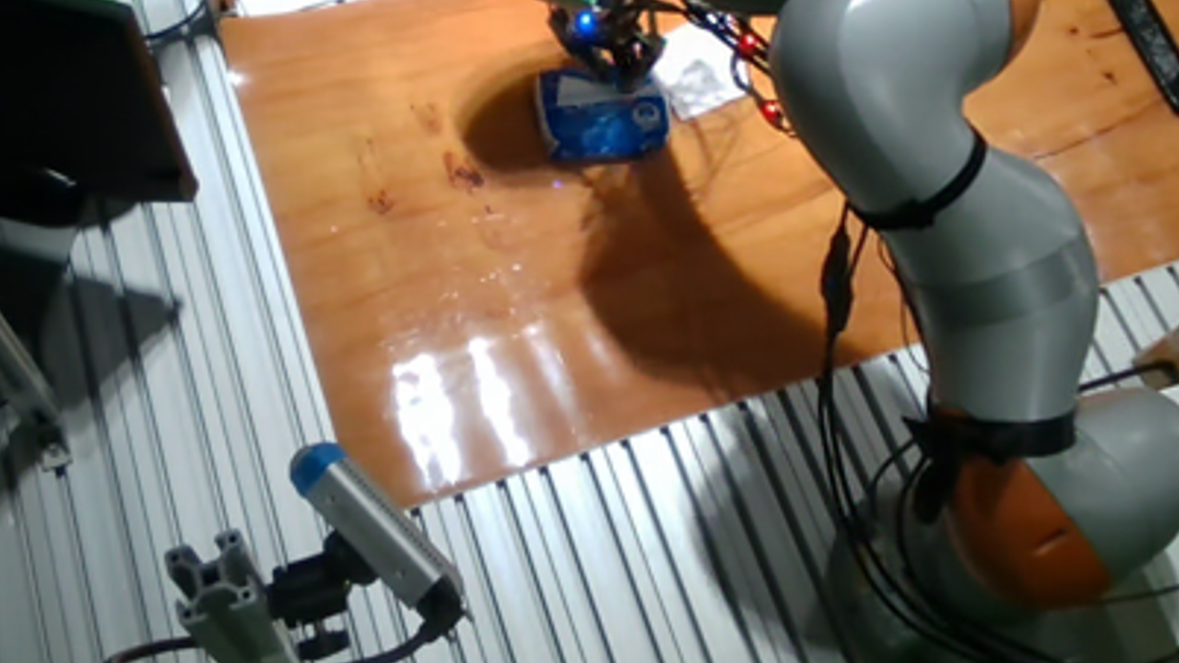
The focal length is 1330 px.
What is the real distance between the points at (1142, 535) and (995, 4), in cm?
39.3
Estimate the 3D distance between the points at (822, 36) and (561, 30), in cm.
60.4
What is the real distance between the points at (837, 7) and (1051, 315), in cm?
26.7
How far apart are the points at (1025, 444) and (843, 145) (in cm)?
25.1
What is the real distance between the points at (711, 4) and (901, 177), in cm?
23.6
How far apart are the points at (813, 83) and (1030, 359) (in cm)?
25.2
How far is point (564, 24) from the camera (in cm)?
145.8
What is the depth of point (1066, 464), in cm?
94.2
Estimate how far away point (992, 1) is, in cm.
90.7
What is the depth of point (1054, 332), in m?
0.937
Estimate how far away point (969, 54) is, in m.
0.905
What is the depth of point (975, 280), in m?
0.937
